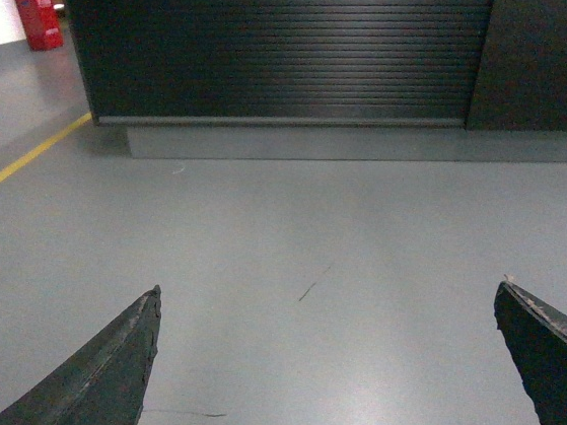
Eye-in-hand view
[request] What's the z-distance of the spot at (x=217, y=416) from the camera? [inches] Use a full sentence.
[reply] The z-distance from the camera to the spot at (x=217, y=416) is 27.6in.
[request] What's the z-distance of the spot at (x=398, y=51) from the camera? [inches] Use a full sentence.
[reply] The z-distance from the camera to the spot at (x=398, y=51) is 51.4in.
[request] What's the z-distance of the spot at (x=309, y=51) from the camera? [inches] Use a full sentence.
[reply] The z-distance from the camera to the spot at (x=309, y=51) is 53.6in.
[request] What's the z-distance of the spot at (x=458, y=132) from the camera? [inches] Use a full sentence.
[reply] The z-distance from the camera to the spot at (x=458, y=132) is 59.3in.
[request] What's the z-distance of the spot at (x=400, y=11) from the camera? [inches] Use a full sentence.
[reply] The z-distance from the camera to the spot at (x=400, y=11) is 48.8in.
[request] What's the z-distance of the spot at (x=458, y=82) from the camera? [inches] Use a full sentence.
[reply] The z-distance from the camera to the spot at (x=458, y=82) is 52.2in.
